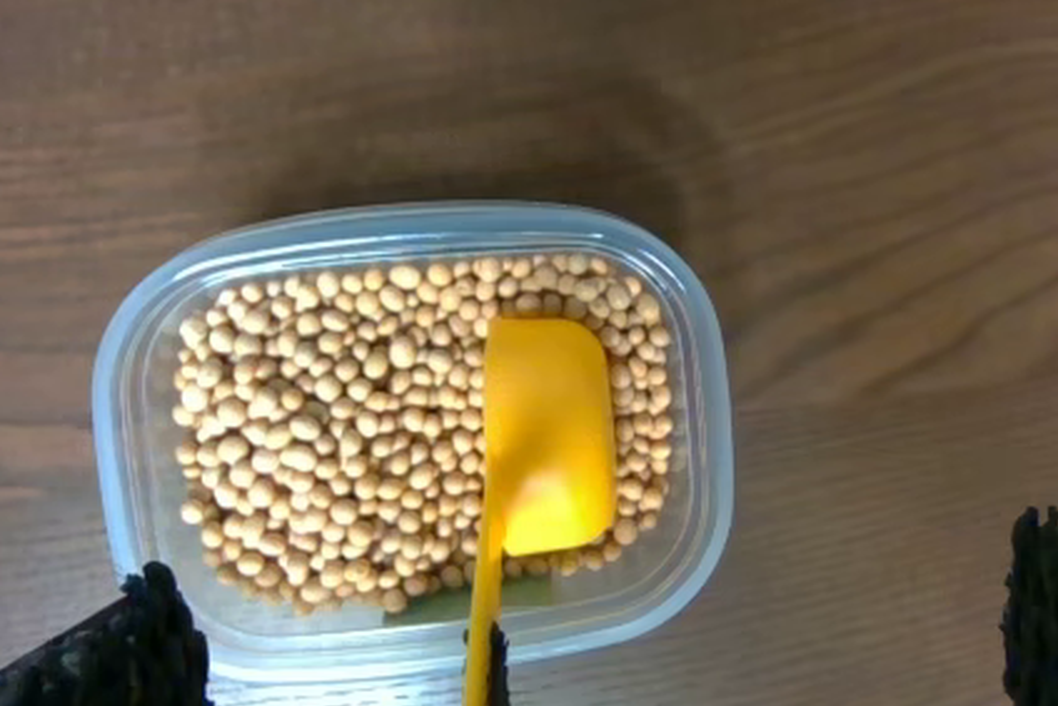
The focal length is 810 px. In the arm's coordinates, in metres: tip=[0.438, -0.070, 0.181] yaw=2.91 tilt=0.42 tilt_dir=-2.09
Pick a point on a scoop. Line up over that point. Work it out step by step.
Scoop: pixel (545, 387)
Where the gripper would land: (519, 457)
Error right in the picture ≈ 0.007 m
Error up in the picture ≈ 0.017 m
Picture right, in the arm's axes = (cos(yaw), sin(yaw)) = (cos(2.91), sin(2.91)) = (-0.973, 0.230)
Picture up, in the arm's axes = (-sin(yaw), cos(yaw)) = (-0.230, -0.973)
Move = error right × picture right + error up × picture up = 0.007 × (-0.973, 0.230) + 0.017 × (-0.230, -0.973) = (-0.011, -0.015) m
New position = tip + move = (0.438, -0.070) + (-0.011, -0.015) = (0.427, -0.085) m
Distance to move = √((-0.011)² + (-0.015)²) = 0.019 m
Lined up before moving (within 0.02 m)? 0.019 < 0.02, so yes
